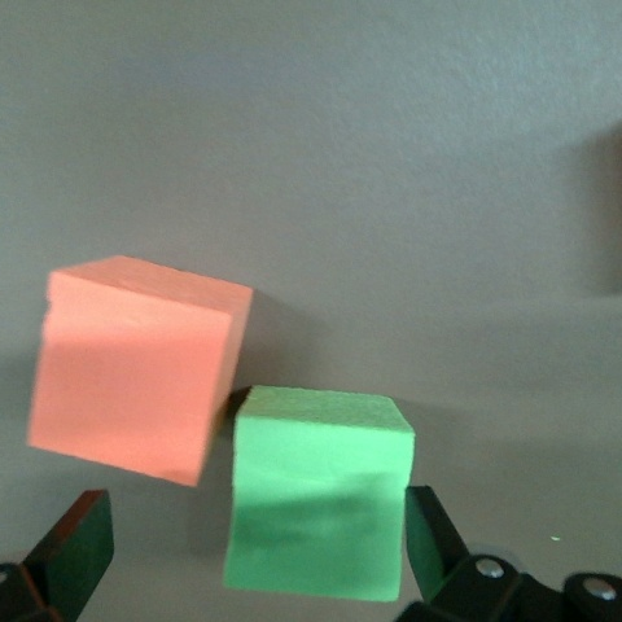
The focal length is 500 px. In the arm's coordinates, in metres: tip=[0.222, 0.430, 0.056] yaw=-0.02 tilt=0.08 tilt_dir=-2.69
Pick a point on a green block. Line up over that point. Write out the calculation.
Green block: at (323, 456)
Going straight down, the gripper lands at: (260, 495)
Error right in the picture ≈ 0.020 m
Error up in the picture ≈ 0.012 m
Picture right, in the arm's axes = (cos(yaw), sin(yaw)) = (cos(-0.02), sin(-0.02)) = (1.000, -0.020)
Picture up, in the arm's axes = (-sin(yaw), cos(yaw)) = (0.020, 1.000)
Move = error right × picture right + error up × picture up = 0.020 × (1.000, -0.020) + 0.012 × (0.020, 1.000) = (0.020, 0.012) m
Target = tip + move = (0.222, 0.430) + (0.020, 0.012) = (0.242, 0.442) m
Length of the move = √(0.020² + 0.012²) = 0.023 m
Lined up before moving (within 0.02 m)? 0.023 ≥ 0.02, so no
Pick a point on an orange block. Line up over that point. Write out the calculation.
Orange block: at (139, 357)
Going straight down, the gripper lands at: (260, 495)
Error right in the picture ≈ -0.039 m
Error up in the picture ≈ 0.046 m
Picture right, in the arm's axes = (cos(yaw), sin(yaw)) = (cos(-0.02), sin(-0.02)) = (1.000, -0.020)
Picture up, in the arm's axes = (-sin(yaw), cos(yaw)) = (0.020, 1.000)
Move = error right × picture right + error up × picture up = -0.039 × (1.000, -0.020) + 0.046 × (0.020, 1.000) = (-0.038, 0.047) m
Target = tip + move = (0.222, 0.430) + (-0.038, 0.047) = (0.184, 0.477) m
Length of the move = √((-0.038)² + 0.047²) = 0.060 m
Lined up before moving (within 0.02 m)? 0.060 ≥ 0.02, so no
